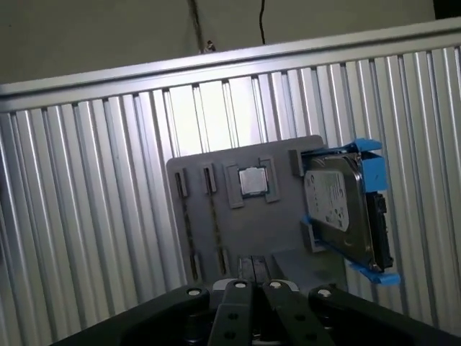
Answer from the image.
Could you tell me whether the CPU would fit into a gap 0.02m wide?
nope
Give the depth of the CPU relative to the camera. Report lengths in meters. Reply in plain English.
That's 0.357m.
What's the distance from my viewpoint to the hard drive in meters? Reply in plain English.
0.270m.
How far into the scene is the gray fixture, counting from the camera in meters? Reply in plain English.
0.371m or so.
